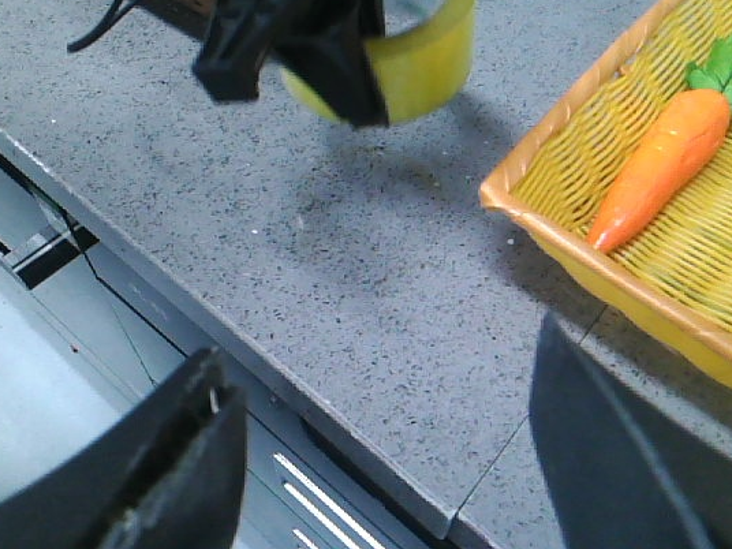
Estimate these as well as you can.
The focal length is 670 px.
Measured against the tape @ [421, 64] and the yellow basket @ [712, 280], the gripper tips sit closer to the tape.
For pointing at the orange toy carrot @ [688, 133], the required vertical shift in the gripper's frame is down.
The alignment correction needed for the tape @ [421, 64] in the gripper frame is 20 millimeters to the right and 21 millimeters up.
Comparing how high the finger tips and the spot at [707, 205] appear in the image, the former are lower.
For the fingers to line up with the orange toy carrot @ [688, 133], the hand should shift 175 millimeters to the right.
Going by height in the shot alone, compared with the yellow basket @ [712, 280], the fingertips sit lower.
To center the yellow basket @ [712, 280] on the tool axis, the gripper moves 178 millimeters to the right and 93 millimeters down.
